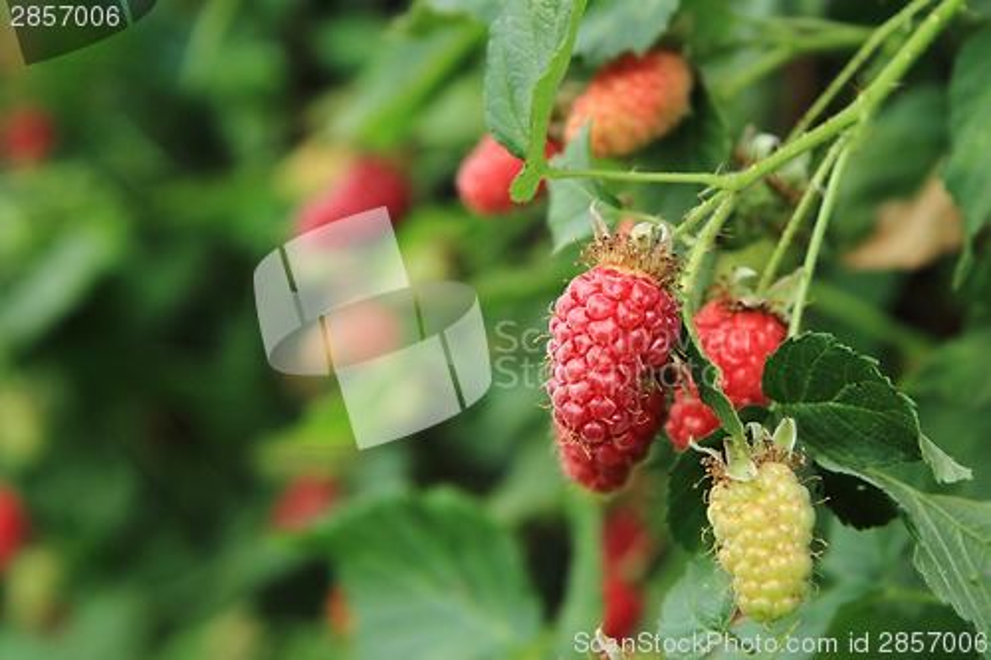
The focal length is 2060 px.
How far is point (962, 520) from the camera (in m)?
0.38
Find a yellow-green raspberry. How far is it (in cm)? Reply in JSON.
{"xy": [764, 540], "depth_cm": 34.9}
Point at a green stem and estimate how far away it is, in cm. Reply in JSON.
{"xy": [690, 322], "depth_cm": 35.9}
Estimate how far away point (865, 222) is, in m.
0.56
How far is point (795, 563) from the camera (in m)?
0.35
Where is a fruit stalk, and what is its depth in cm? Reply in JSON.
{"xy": [819, 232], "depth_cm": 37.6}
